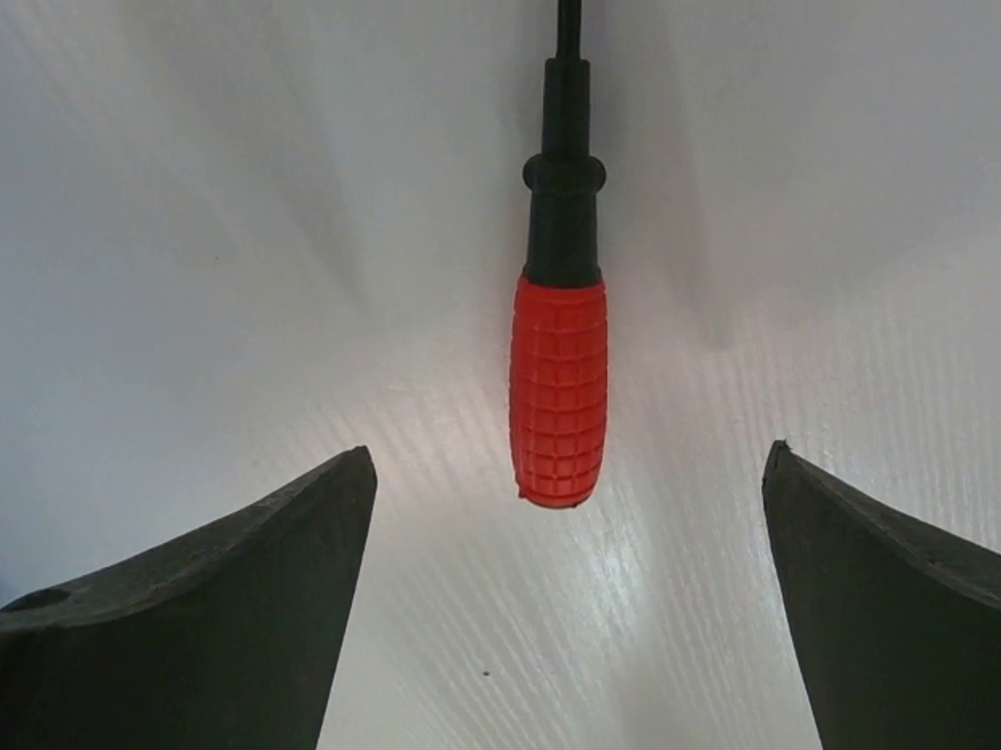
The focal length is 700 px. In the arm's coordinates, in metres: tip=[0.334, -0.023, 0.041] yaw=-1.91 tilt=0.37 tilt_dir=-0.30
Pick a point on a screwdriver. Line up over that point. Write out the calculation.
Screwdriver: at (558, 387)
Going straight down, the gripper lands at: (567, 445)
Offset right in the picture ≈ -0.002 m
Offset up in the picture ≈ 0.015 m
Picture right, in the arm's axes = (cos(yaw), sin(yaw)) = (cos(-1.91), sin(-1.91)) = (-0.333, -0.943)
Picture up, in the arm's axes = (-sin(yaw), cos(yaw)) = (0.943, -0.333)
Move = offset right × picture right + offset up × picture up = -0.002 × (-0.333, -0.943) + 0.015 × (0.943, -0.333) = (0.015, -0.003) m
Target = tip + move = (0.334, -0.023) + (0.015, -0.003) = (0.349, -0.026) m
Length of the move = √(0.015² + (-0.003)²) = 0.015 m
Lined up to begin with (within 0.02 m)? 0.015 < 0.02, so yes
